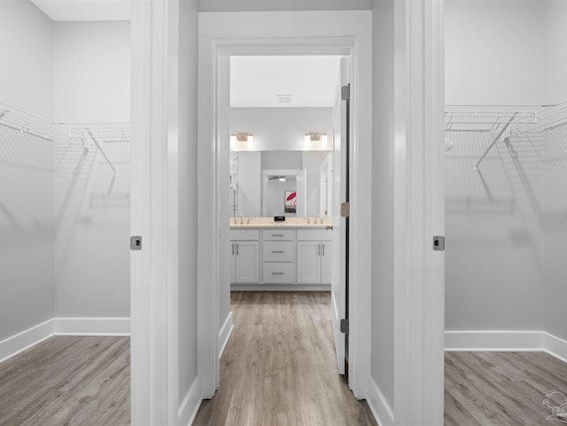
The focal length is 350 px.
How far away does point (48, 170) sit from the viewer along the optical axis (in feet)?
9.34

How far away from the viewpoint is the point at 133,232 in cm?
134

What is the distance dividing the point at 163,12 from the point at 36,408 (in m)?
2.03

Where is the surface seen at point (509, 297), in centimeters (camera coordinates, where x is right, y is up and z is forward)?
(169, -63, 264)

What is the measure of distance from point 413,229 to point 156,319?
3.44 feet

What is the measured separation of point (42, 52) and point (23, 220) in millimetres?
1368

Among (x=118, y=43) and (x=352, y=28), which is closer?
(x=352, y=28)

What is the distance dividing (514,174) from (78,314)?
365 cm

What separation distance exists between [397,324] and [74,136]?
286cm

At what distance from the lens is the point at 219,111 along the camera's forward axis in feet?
7.39

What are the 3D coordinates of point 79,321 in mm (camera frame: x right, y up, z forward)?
(-1719, -914, 2938)

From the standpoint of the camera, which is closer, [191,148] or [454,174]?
[191,148]

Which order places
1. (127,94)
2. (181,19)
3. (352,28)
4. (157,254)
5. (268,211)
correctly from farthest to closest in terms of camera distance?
(268,211) → (127,94) → (352,28) → (181,19) → (157,254)

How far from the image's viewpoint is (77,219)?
2.94 m

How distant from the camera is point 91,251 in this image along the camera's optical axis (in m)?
2.95

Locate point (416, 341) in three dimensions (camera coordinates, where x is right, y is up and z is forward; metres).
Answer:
(0.51, -0.49, 1.35)

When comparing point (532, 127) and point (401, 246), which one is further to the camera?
point (532, 127)

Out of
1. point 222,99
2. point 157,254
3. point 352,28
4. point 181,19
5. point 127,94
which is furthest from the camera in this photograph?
point 127,94

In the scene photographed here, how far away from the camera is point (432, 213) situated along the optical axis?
133cm

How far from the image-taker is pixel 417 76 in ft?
4.41

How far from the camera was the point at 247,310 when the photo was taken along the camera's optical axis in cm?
367

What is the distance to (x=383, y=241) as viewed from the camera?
1715mm

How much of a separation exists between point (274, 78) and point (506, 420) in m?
3.58
